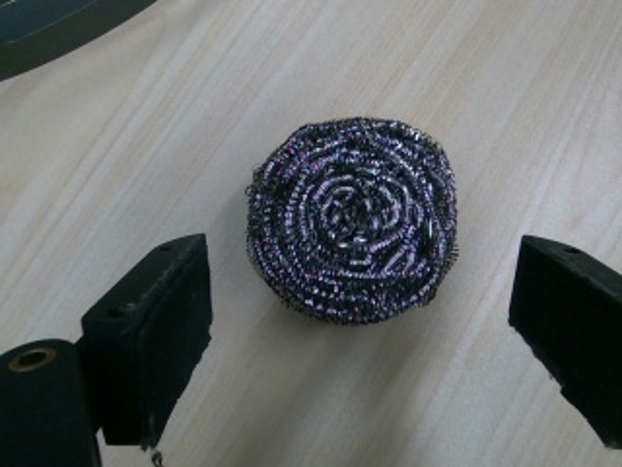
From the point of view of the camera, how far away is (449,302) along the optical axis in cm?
14.0

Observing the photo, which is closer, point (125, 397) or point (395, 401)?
point (125, 397)

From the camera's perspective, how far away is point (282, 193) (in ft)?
0.358

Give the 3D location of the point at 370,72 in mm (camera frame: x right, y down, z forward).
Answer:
(22, -60, 156)

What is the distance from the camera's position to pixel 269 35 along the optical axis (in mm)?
158

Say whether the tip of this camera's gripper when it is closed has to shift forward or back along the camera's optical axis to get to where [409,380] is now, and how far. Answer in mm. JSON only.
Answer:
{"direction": "forward", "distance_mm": 22}

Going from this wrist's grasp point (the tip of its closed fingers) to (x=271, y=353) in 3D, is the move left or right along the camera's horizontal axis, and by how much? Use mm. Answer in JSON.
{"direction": "left", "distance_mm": 26}

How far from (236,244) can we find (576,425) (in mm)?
125

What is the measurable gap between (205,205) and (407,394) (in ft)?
0.299

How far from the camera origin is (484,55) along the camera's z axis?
0.158m

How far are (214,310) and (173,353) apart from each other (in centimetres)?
6.2

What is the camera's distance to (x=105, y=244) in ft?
0.469

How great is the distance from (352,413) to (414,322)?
3.5 cm

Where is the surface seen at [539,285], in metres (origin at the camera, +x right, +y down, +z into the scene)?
(0.048, 0.011, 0.086)

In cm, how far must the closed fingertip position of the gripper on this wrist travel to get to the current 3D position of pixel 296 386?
5.0

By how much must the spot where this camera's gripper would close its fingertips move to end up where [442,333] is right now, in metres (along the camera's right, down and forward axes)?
(0.030, 0.025, 0.024)

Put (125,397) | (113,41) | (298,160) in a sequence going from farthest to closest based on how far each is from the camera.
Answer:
1. (113,41)
2. (298,160)
3. (125,397)

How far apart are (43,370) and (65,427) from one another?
14 mm

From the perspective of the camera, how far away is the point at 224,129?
0.151 m

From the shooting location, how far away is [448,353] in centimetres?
13.6

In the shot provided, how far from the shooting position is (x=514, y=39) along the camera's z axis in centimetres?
15.9

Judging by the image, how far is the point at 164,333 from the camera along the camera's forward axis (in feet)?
0.244

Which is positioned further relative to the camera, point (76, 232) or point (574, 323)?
point (76, 232)

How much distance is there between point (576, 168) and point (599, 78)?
0.038 m

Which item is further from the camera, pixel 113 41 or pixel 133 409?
pixel 113 41

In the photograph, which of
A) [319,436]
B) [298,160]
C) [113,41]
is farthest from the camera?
[113,41]

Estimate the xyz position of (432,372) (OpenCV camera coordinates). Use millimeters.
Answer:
(39, 45, 135)
